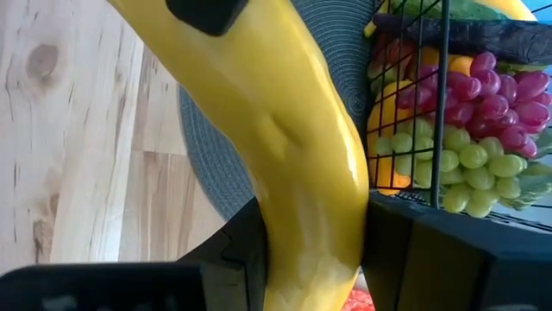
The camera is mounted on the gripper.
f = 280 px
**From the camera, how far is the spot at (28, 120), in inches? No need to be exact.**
It's 8 in away.

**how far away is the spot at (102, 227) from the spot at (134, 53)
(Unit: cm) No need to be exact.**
Around 14 cm.

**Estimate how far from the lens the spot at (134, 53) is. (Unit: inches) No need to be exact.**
It's 9 in away.

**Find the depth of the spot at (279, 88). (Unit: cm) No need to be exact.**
Around 7 cm.

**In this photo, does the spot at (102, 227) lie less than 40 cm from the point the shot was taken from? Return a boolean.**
true

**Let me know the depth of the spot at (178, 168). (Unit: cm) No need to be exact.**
Its depth is about 24 cm.

